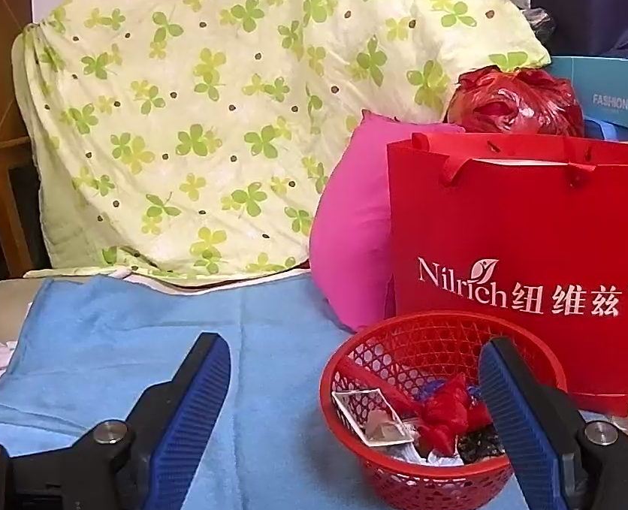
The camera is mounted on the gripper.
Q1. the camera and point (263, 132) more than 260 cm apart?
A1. No

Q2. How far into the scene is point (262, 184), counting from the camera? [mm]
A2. 1259 mm

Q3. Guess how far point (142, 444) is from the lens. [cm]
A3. 8.0 cm

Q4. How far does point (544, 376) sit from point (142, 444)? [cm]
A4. 44.0 cm

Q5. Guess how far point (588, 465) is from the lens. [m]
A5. 0.069 m

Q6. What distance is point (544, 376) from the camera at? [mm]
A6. 419 mm

